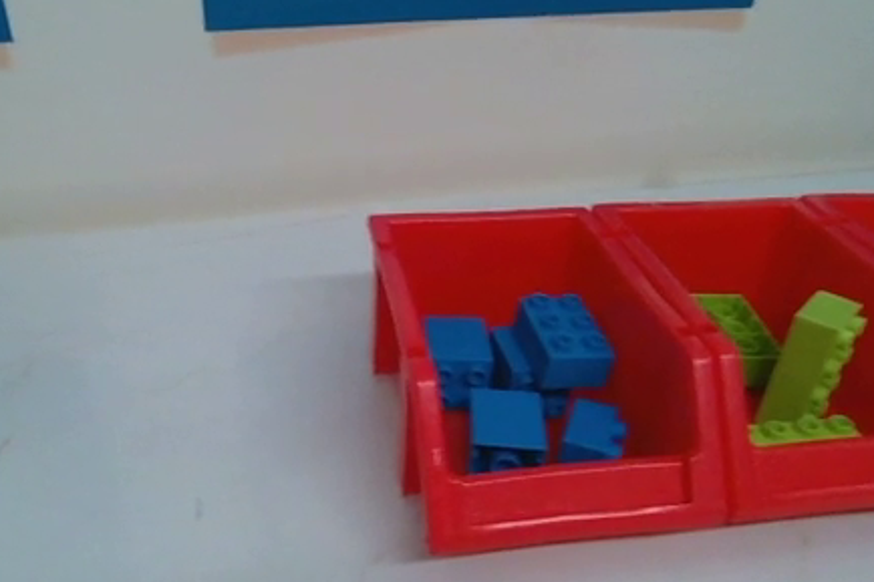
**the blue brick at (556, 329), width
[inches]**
1.5 inches

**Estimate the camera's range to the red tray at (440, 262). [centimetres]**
41.5 centimetres

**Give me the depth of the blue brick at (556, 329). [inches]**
14.7 inches

